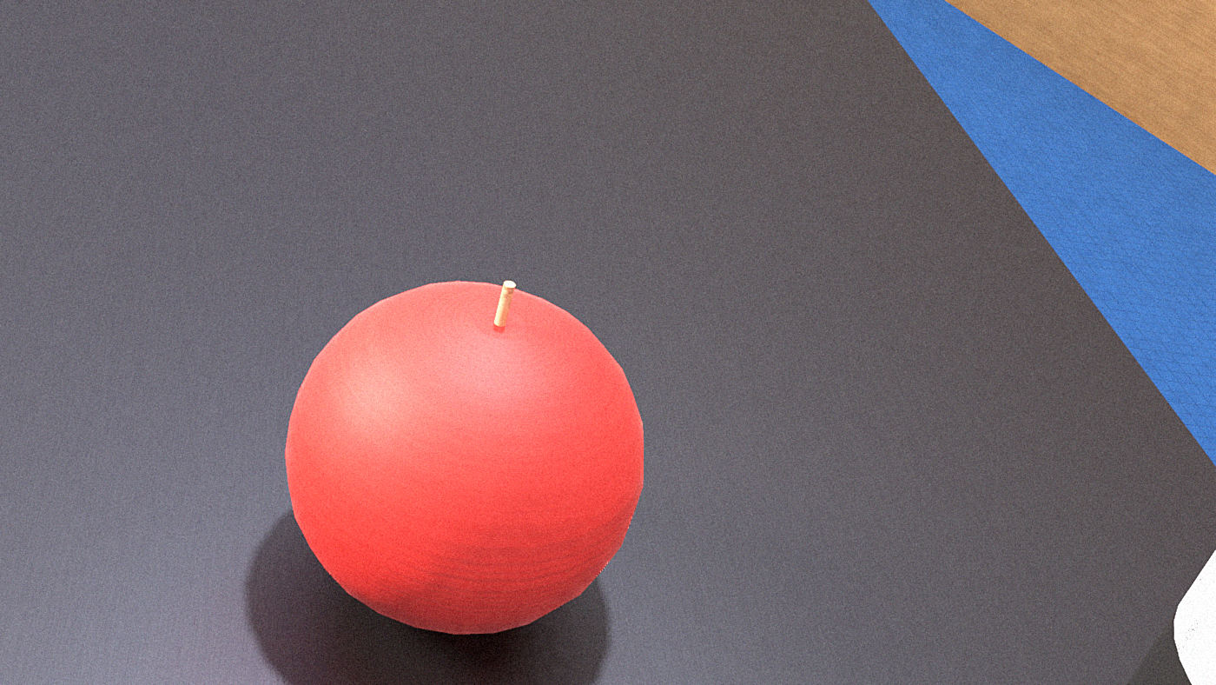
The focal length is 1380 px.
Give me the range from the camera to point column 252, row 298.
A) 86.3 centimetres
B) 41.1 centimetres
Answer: B
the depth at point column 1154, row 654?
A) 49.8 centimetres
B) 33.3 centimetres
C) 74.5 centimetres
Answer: B
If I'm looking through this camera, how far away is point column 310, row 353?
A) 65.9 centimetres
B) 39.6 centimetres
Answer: B
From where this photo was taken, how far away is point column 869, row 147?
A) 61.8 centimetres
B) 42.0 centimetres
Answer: A
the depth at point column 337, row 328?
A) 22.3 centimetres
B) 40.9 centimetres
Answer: B
